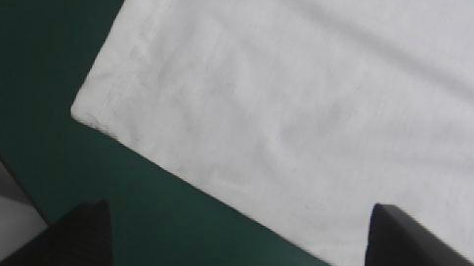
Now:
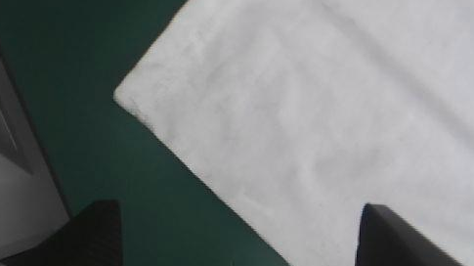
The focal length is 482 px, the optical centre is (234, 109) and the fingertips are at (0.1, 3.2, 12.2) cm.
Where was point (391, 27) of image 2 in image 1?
out of view
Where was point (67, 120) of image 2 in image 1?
[34, 148]
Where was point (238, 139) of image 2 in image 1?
[202, 126]
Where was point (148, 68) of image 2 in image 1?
[98, 79]
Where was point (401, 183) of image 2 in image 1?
[368, 130]
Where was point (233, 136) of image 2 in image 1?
[195, 125]
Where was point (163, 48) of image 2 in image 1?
[109, 57]
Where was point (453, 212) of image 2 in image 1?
[425, 146]
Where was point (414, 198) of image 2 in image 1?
[384, 141]
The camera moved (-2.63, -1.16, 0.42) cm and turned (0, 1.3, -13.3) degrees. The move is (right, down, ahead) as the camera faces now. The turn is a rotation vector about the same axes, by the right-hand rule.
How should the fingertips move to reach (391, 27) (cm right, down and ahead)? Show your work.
Match in image 1: out of view, so can't triangulate
Estimated depth: about 25.0 cm
Right of the camera = (x - centre x) * depth / focal length = (391 - 234) * 25.0 / 482 = 8.1 cm
Down from the camera = (y - centre y) * depth / focal length = (27 - 109) * 25.0 / 482 = -4.3 cm
From the fingertips = (right, down, depth) - fingertips = (8.1, -4.3, 25.0) - (0.1, 3.2, 12.2) = (8.0, -7.5, 12.8) cm
If I closed now, would that point be between the fingertips? no
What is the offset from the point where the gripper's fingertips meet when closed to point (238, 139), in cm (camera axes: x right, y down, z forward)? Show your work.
Match in image 1: (202, 126)
Lens distortion: small
With the camera's turn undone = (202, 126) rotated by (0, -1.3, 13.3) degrees = (188, 117)
Disparity in x = 188 - 238 = -50 px
Pixels from centre = 188 - 234 = -46 px
Depth = (focal length * move right - pixels from centre * move ahead) / disparity = (482 * (-2.63) - (-46) * 0.42) / (-50) = (-1267.66 - (-19.32)) / (-50) = -1248.34 / (-50) = 25.0 cm
Right of the camera = (x - centre x) * depth / focal length = (238 - 234) * 25.0 / 482 = 0.2 cm
Down from the camera = (y - centre y) * depth / focal length = (139 - 109) * 25.0 / 482 = 1.6 cm
From the fingertips = (right, down, depth) - fingertips = (0.2, 1.6, 25.0) - (0.1, 3.2, 12.2) = (0.1, -1.6, 12.8) cm
If I closed now, would that point be between the fingertips? no
